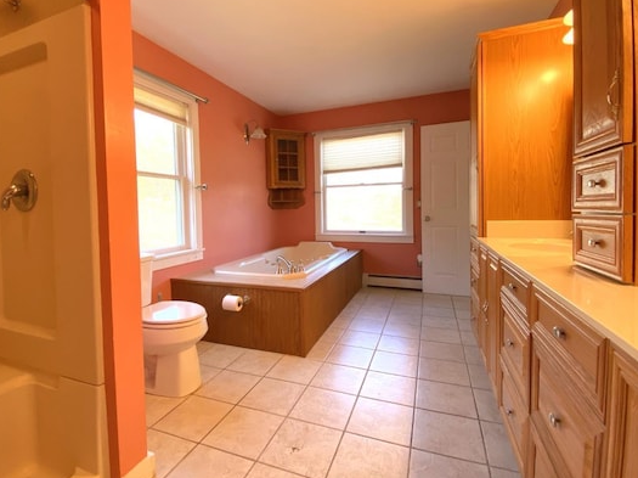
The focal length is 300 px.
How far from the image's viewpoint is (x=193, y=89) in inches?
103

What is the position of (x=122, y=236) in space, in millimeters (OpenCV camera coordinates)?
(-718, -13, 1066)

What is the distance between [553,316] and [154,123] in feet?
9.00

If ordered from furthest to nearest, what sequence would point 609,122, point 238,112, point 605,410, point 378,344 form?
point 238,112
point 378,344
point 609,122
point 605,410

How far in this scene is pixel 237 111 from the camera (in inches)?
128

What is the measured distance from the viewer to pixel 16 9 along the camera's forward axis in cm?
108

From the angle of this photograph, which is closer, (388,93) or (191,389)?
(191,389)

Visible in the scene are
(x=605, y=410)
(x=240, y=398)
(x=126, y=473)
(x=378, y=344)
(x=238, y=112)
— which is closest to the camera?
(x=605, y=410)

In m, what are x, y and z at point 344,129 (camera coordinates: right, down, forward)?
(0.32, -1.44, 3.89)

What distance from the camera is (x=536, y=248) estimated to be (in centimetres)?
166

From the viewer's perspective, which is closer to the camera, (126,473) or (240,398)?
(126,473)

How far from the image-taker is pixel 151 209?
237cm

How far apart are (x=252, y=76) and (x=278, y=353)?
2.55 m

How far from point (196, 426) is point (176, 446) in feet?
0.46

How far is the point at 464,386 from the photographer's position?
6.16 ft

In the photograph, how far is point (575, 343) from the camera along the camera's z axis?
785mm

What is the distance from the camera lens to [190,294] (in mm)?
2443

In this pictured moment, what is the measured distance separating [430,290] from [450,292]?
0.67 feet

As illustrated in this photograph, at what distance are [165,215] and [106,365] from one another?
5.48 feet

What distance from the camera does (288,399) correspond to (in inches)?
68.6

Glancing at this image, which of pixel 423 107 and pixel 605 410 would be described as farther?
pixel 423 107

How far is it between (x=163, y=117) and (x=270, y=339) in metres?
1.96

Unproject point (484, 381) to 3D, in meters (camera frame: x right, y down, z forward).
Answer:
(0.98, 0.84, 1.92)
